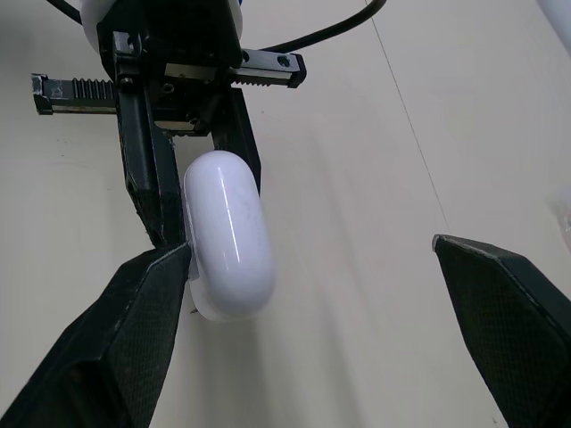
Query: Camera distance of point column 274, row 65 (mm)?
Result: Its depth is about 158 mm.
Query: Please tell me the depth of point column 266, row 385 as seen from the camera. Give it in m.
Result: The depth is 0.203 m.
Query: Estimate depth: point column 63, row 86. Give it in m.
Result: The camera is 0.130 m from point column 63, row 86.
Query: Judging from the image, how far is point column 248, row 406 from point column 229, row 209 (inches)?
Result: About 5.7 in, straight-line.
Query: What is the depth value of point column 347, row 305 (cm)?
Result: Estimated at 24.0 cm.
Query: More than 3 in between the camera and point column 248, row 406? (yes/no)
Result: Yes.
